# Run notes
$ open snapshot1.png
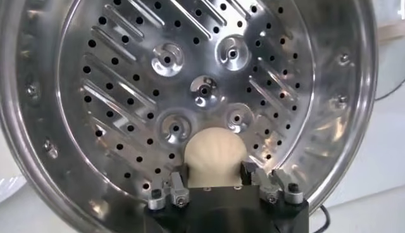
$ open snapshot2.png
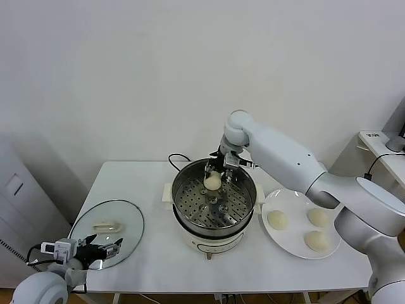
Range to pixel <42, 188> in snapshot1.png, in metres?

Around 0.144 m.

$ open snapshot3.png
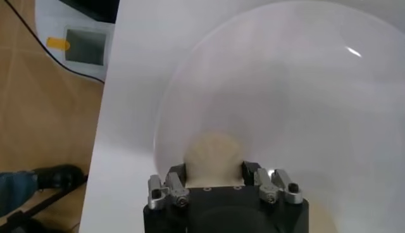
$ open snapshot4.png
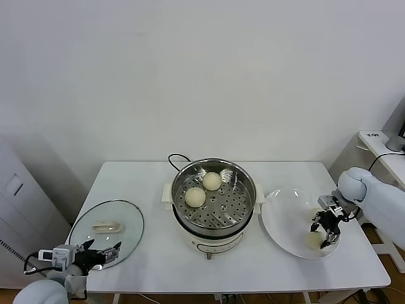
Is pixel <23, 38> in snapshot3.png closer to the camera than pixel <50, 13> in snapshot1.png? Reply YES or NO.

NO.

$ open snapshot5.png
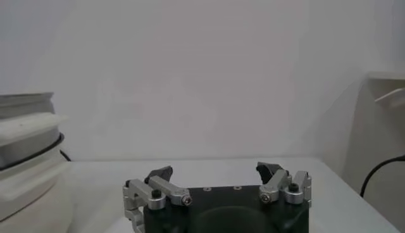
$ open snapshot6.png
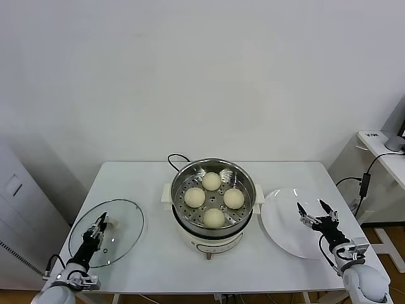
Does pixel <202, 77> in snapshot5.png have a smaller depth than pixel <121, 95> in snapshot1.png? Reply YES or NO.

NO.

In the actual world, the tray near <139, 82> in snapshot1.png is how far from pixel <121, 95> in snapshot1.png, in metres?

Around 0.022 m.

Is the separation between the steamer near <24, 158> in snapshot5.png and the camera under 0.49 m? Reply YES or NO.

YES.

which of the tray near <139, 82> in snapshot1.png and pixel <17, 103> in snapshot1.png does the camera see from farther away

The tray near <139, 82> in snapshot1.png.

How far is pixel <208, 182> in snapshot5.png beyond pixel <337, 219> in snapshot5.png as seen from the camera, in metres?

Around 0.139 m.

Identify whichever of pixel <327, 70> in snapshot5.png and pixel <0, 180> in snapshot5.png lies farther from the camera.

Pixel <327, 70> in snapshot5.png.

